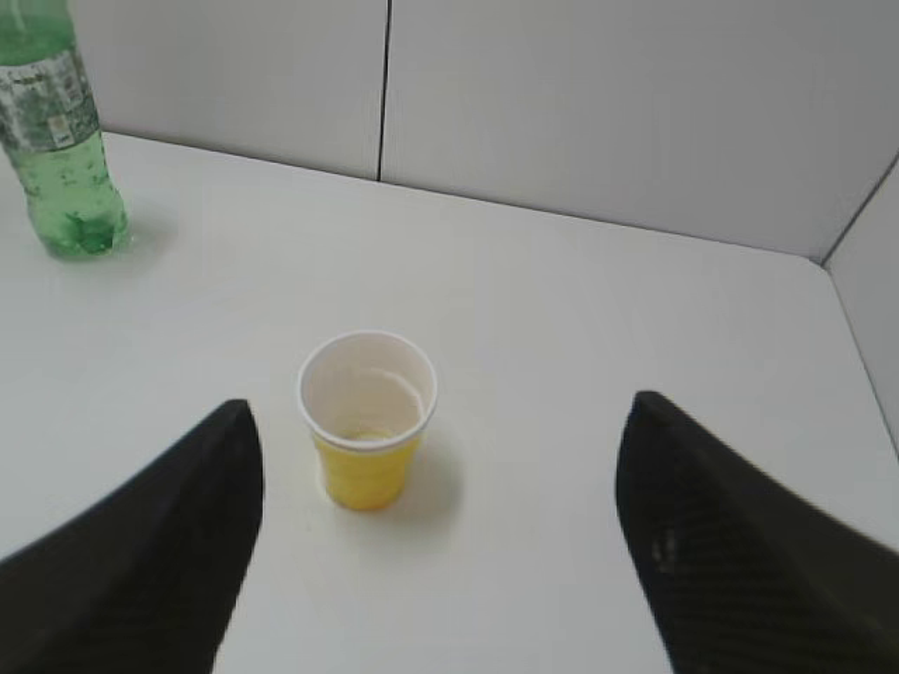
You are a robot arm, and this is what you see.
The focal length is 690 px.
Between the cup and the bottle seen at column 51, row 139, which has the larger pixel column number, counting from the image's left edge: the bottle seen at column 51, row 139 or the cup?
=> the cup
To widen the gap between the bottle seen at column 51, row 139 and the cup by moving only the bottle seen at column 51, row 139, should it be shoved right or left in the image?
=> left
